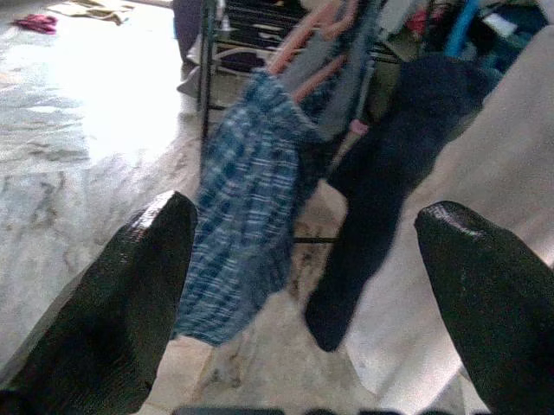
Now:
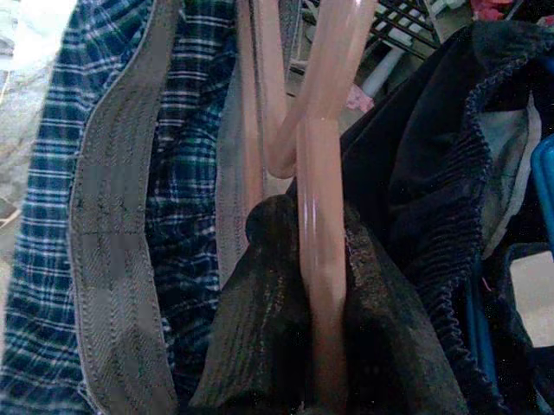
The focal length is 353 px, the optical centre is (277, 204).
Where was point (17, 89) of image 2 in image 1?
[98, 177]
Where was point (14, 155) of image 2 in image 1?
[108, 220]
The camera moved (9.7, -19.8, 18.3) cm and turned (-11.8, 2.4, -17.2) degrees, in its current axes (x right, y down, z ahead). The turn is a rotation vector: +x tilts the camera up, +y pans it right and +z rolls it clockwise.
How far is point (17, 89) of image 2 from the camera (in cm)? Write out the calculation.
Match in image 1: (98, 177)
Lens distortion: small
With the camera's turn undone = (98, 177) rotated by (11.8, -2.4, 17.2) degrees = (97, 42)
Parallax in x = 97 - 17 = 80 px
Pixels from centre = 97 - 277 = -180 px
Depth = (focal length × move right - pixels from centre × move ahead) / parallax = (353 × 9.7 - (-180) × 18.3) / 80 = (3424.1 - (-3294)) / 80 = 6718.1 / 80 = 84.0 cm
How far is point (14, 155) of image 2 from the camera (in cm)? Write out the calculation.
Match in image 1: (108, 220)
Lens distortion: small
With the camera's turn undone = (108, 220) rotated by (11.8, -2.4, 17.2) degrees = (99, 91)
Parallax in x = 99 - 14 = 85 px
Pixels from centre = 99 - 277 = -178 px
Depth = (focal length × move right - pixels from centre × move ahead) / parallax = (353 × 9.7 - (-178) × 18.3) / 85 = (3424.1 - (-3257.4)) / 85 = 6681.5 / 85 = 78.6 cm
